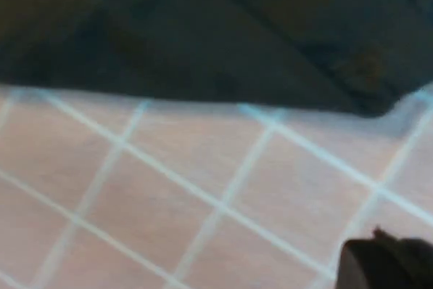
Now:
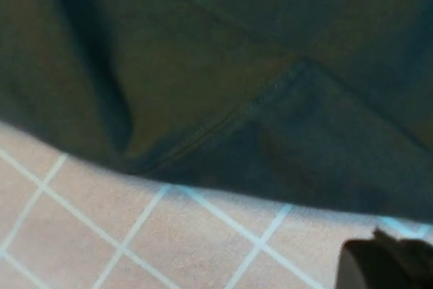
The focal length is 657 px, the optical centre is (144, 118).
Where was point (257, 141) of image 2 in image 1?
[105, 33]
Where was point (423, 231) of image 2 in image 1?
[279, 115]
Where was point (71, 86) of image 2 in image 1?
out of view
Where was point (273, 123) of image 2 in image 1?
[120, 12]
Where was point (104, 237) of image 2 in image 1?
out of view
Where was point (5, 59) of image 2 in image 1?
out of view
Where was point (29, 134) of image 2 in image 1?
out of view
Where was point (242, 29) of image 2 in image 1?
out of view
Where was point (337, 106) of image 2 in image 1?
out of view
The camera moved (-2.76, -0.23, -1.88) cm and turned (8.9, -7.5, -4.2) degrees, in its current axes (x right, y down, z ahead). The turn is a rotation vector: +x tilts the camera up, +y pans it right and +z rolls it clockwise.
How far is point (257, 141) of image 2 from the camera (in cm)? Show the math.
Match in image 1: (105, 33)
Lens distortion: small
With the camera's turn undone = (105, 33) rotated by (-8.9, 7.5, 4.2) degrees = (194, 136)
Shift in x = 194 - 257 = -63 px
Pixels from centre = 194 - 144 = 50 px
Depth = (focal length * move right - pixels from centre * move ahead) / shift = (657 * (-2.76) - 50 * (-1.88)) / (-63) = (-1813.32 - (-94)) / (-63) = -1719.32 / (-63) = 27.3 cm
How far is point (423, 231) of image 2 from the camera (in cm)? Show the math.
Match in image 1: (279, 115)
Lens distortion: small
With the camera's turn undone = (279, 115) rotated by (-8.9, 7.5, 4.2) degrees = (370, 233)
Shift in x = 370 - 423 = -53 px
Pixels from centre = 370 - 144 = 226 px
Depth = (focal length * move right - pixels from centre * move ahead) / shift = (657 * (-2.76) - 226 * (-1.88)) / (-53) = (-1813.32 - (-424.88)) / (-53) = -1388.44 / (-53) = 26.2 cm
